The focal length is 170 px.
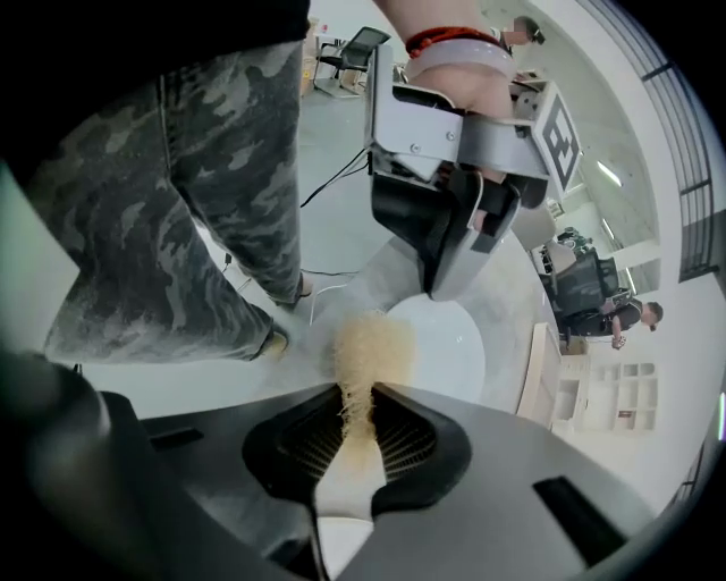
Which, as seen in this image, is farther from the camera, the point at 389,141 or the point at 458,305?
the point at 458,305

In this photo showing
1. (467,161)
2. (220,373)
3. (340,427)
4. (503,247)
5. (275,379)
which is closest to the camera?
(467,161)

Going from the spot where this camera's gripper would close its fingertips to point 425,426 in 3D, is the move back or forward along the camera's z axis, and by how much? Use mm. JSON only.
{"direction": "back", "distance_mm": 54}

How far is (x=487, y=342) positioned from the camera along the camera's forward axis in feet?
0.642

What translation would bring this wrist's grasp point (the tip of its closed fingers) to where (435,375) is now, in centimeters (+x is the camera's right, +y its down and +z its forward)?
(7.6, 2.5, 4.5)

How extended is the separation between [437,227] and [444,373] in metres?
0.140

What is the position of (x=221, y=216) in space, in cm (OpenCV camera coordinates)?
(-19.6, -10.8, 18.5)

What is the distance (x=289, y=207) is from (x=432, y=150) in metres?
0.264

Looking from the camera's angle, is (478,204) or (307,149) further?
(307,149)

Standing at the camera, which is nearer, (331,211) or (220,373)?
(220,373)

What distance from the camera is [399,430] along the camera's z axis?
6.8cm

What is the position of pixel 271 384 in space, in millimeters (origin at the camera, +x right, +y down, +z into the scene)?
(-67, 65, 108)

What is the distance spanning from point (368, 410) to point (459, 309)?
14.9 centimetres

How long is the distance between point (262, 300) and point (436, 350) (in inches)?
32.86

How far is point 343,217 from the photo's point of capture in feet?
3.411

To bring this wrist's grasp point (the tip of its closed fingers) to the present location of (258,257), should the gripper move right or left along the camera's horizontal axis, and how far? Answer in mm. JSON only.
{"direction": "left", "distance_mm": 206}

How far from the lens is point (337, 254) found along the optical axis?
0.972 metres

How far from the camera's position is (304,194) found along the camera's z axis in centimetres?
100.8

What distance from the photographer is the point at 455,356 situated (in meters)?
0.166

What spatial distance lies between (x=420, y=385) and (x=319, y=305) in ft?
2.544

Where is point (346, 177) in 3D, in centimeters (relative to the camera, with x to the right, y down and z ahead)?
(-12.7, -86.3, 112.3)

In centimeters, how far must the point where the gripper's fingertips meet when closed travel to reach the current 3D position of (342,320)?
4.5

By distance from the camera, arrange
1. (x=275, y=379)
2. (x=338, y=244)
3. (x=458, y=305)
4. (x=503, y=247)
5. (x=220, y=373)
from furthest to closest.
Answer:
(x=338, y=244) > (x=220, y=373) > (x=503, y=247) > (x=458, y=305) > (x=275, y=379)

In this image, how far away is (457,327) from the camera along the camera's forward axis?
17.6cm

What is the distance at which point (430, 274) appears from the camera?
151 millimetres

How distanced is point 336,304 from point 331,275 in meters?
0.813

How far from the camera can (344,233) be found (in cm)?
101.7
